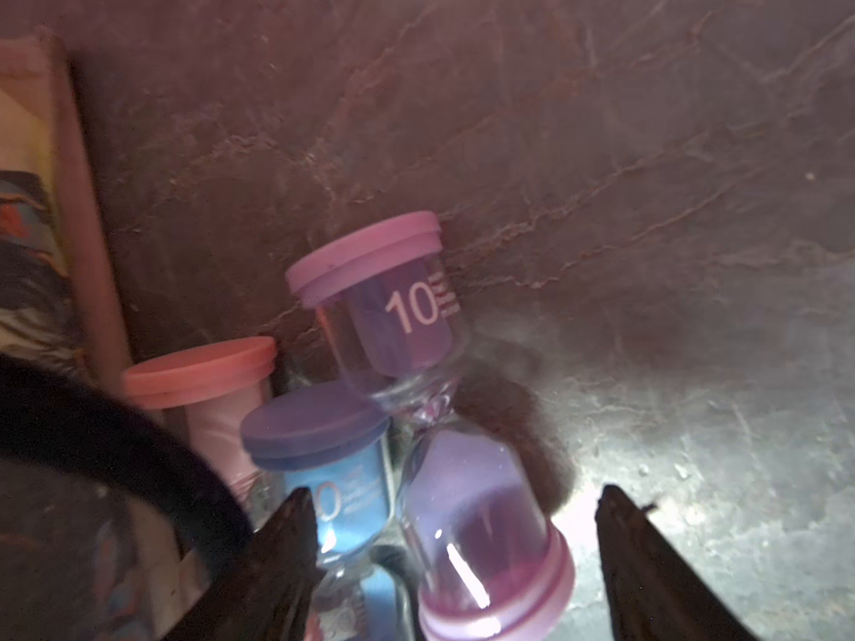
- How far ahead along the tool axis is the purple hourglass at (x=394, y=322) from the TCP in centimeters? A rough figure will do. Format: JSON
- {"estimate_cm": 3}
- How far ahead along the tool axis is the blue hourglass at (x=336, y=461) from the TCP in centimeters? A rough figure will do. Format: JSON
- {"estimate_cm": 2}
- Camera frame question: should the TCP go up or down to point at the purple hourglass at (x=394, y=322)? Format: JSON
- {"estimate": "up"}
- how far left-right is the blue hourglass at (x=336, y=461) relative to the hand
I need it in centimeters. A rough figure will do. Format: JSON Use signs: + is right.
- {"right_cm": -3}
